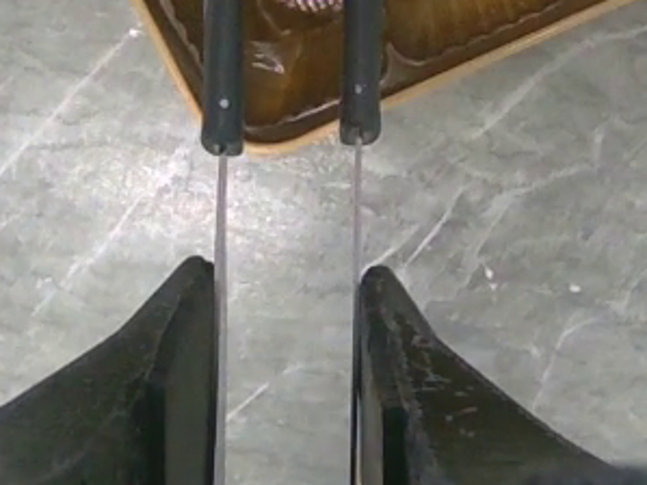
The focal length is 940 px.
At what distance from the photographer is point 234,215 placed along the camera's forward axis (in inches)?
11.17

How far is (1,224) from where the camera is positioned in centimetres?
29.0

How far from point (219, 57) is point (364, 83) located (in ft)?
0.070

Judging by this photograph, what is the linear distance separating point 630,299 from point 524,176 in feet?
0.173

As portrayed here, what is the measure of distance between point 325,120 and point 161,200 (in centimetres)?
8.7

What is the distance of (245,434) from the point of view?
0.316 m

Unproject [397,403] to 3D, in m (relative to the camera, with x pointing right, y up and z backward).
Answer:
(0.007, -0.015, -0.090)

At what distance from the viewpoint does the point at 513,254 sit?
0.928ft

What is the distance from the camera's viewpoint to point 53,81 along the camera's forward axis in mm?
270

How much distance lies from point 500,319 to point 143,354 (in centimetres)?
20.4

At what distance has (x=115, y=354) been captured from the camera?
0.341 feet

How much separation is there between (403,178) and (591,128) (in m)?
0.056

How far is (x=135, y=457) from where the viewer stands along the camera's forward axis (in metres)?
0.081

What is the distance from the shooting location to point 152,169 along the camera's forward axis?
0.279 metres

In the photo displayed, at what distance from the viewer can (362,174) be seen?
273mm

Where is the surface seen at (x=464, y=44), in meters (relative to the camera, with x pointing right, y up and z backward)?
(0.031, 0.044, -0.205)

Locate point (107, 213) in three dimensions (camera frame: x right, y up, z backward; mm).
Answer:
(-66, 9, -286)

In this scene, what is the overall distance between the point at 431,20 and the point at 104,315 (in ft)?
0.466
